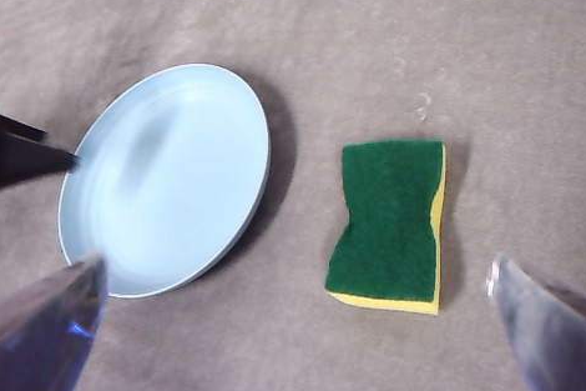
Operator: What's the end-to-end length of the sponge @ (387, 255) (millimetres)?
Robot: 103
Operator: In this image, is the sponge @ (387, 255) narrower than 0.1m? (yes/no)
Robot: Yes
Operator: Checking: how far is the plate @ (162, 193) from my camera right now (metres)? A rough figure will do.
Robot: 0.47
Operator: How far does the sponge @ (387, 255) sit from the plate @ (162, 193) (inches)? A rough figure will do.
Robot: 9
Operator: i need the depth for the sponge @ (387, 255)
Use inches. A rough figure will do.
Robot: 13
